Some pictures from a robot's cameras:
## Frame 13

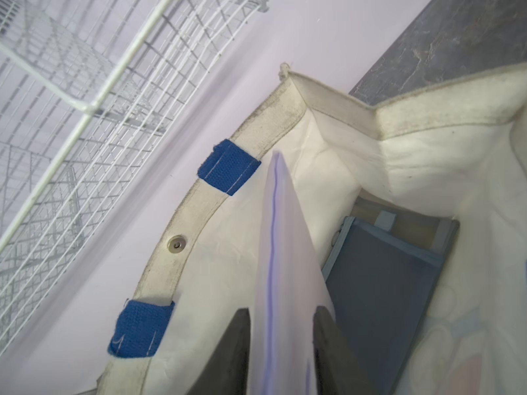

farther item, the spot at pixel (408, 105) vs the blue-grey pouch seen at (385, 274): The blue-grey pouch seen at (385, 274).
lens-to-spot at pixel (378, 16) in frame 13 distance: 33.3 cm.
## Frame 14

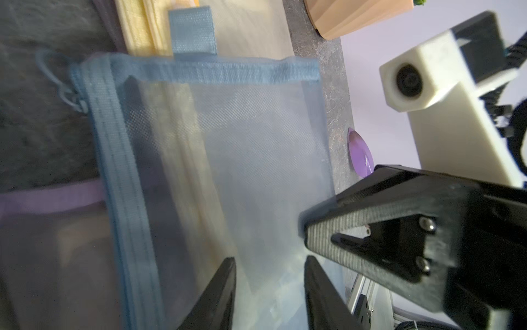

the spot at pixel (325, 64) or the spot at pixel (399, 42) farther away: The spot at pixel (399, 42).
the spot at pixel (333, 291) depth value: 7.0 cm.
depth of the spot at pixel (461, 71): 8.3 cm.
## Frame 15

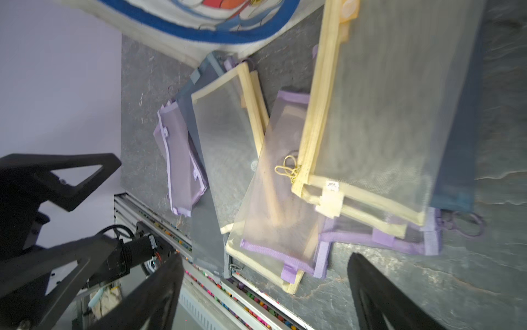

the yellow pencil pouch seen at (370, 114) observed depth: 17.6 cm.
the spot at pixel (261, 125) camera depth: 26.8 cm.
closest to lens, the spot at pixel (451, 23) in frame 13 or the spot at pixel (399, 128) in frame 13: The spot at pixel (399, 128) in frame 13.
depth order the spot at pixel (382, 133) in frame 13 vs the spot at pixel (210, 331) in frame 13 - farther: The spot at pixel (210, 331) in frame 13.
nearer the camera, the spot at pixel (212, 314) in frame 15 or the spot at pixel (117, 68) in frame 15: The spot at pixel (212, 314) in frame 15.
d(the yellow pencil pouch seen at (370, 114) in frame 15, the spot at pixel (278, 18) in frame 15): 12.5 cm.
